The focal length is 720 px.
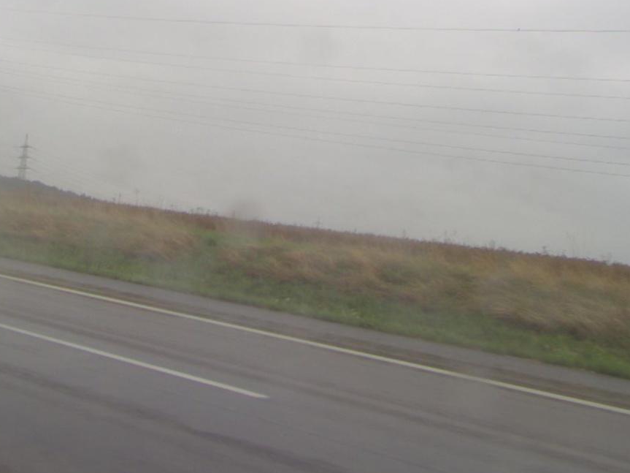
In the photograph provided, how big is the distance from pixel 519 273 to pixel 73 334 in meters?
12.4

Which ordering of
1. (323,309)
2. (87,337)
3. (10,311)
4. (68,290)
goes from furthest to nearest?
(323,309), (68,290), (10,311), (87,337)

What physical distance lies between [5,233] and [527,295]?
1652 centimetres

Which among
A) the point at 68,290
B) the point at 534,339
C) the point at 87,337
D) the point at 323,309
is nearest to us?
the point at 87,337

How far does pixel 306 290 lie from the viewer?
18152 millimetres

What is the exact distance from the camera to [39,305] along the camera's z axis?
32.8ft

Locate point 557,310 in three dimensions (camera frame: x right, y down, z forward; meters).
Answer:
(5.19, 1.53, 16.15)

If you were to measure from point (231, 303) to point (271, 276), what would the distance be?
3619 millimetres

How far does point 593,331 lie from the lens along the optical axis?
614 inches

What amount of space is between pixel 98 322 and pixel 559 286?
11305 millimetres

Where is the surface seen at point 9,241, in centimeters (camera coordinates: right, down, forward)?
(-1001, 18, 2283)

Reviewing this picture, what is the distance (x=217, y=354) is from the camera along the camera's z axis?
8489 mm

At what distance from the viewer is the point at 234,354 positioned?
28.2 ft

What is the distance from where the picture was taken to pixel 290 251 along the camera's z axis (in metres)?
20.3

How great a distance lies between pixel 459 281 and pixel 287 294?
13.7 feet

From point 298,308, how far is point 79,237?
10.5 m

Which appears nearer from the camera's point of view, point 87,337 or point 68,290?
point 87,337

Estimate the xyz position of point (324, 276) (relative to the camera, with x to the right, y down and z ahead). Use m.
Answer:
(0.22, 0.99, 18.59)

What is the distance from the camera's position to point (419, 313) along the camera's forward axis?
1666cm

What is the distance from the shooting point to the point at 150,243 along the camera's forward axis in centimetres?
2136

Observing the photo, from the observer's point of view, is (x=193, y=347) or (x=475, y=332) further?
(x=475, y=332)

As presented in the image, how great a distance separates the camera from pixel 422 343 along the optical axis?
13130 mm

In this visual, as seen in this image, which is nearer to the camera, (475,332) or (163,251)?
(475,332)
